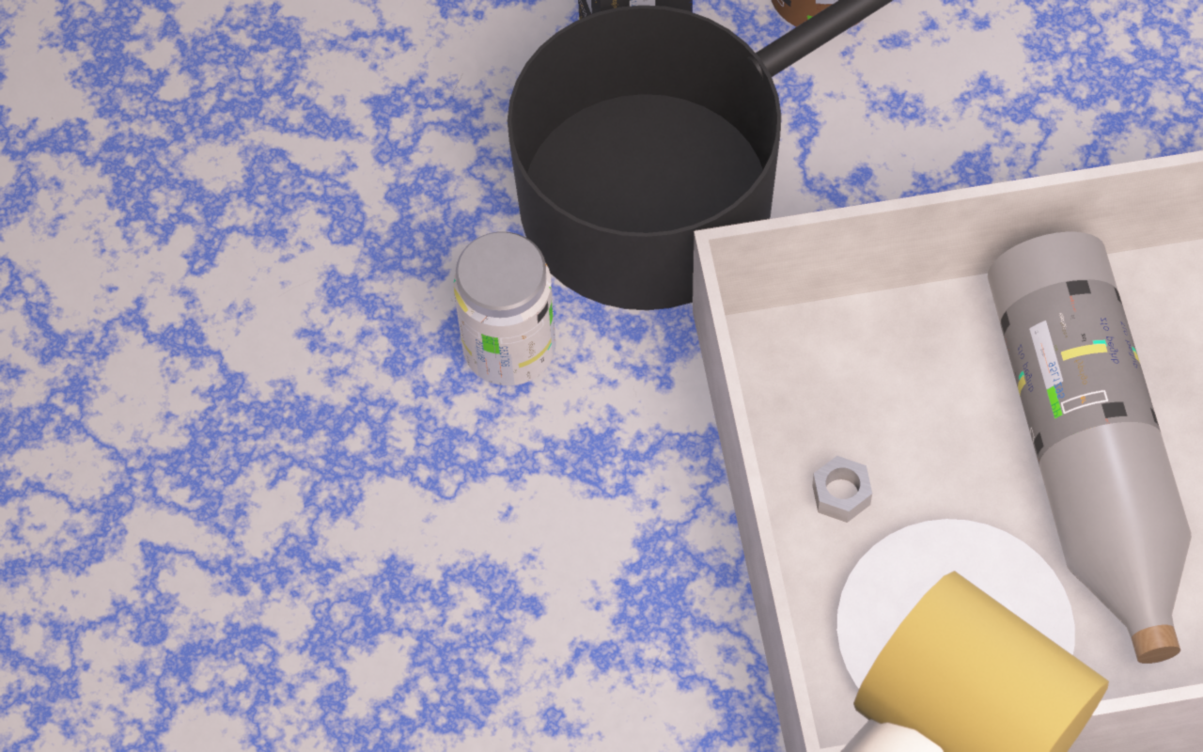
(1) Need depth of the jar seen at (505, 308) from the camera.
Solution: roughly 179 centimetres
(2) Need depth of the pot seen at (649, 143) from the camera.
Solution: roughly 199 centimetres
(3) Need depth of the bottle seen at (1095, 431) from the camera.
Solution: roughly 177 centimetres
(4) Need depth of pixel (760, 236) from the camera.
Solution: roughly 182 centimetres
